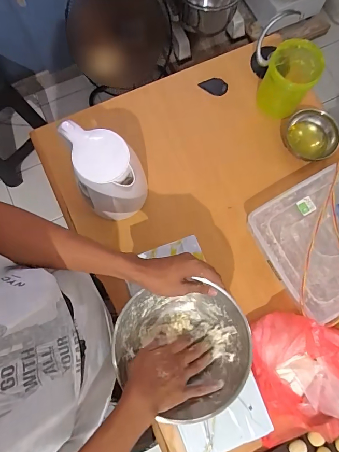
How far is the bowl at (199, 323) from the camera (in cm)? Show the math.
Endpoints: (193, 276), (192, 423)
Real size ≈ 25.0 cm
Size in pixels = √((193 - 192)² + (423 - 276)²) = 147 px
Focal length ≈ 320 px
Distance from the camera = focal length · real size / size in pixels = 320 · 25.0 / 147 = 54.4 cm
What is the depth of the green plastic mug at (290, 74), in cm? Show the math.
Endpoints: (309, 40), (270, 116)
Real size ≈ 20.7 cm
Size in pixels = √((309 - 270)² + (116 - 40)²) = 85 px
Distance from the camera = focal length · real size / size in pixels = 320 · 20.7 / 85 = 77.9 cm
